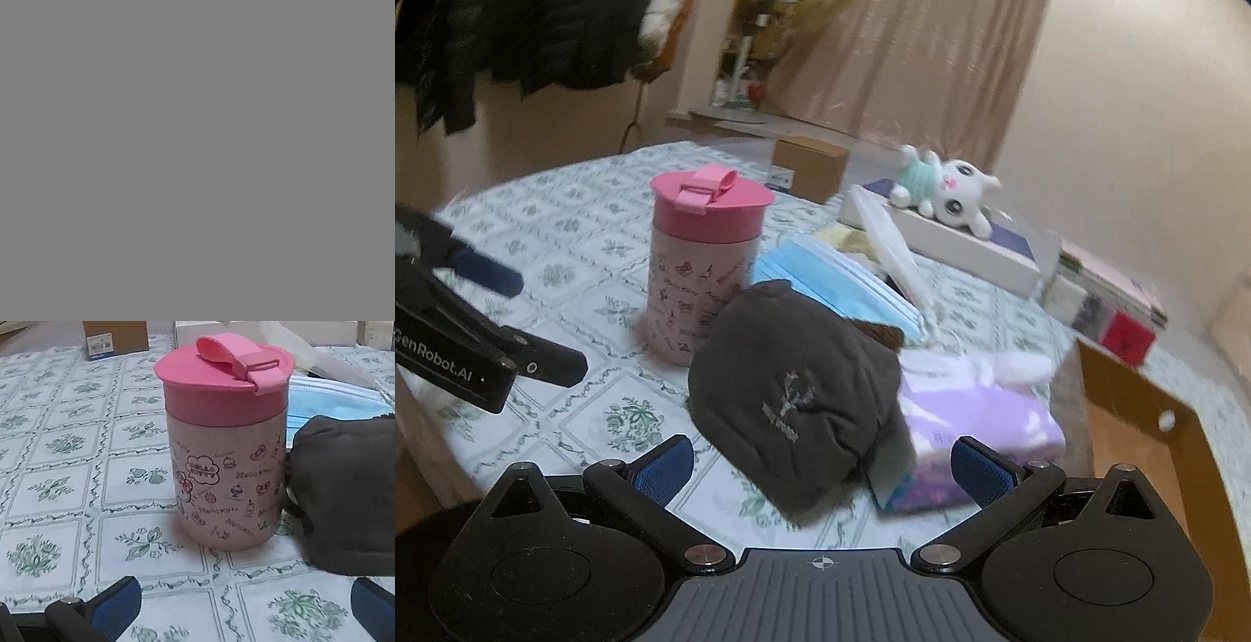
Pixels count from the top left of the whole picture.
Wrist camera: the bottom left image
### The grey hat at (384, 498) vs the point at (51, 381): is the first one nearer the camera? Write 1 for yes and 0 for no.
1

### The point at (252, 326) vs the point at (287, 623): is the first one nearer the camera? Write 1 for yes and 0 for no.
0

### The point at (393, 491) vs the point at (162, 417): is the first one nearer the camera? Write 1 for yes and 0 for no.
1

### The point at (221, 326) vs the point at (285, 339): is the first one nearer the camera? Write 1 for yes and 0 for no.
0

### Distance of the point at (285, 339) relative to the grey hat at (384, 498)? Answer in inches.
8.8 inches.

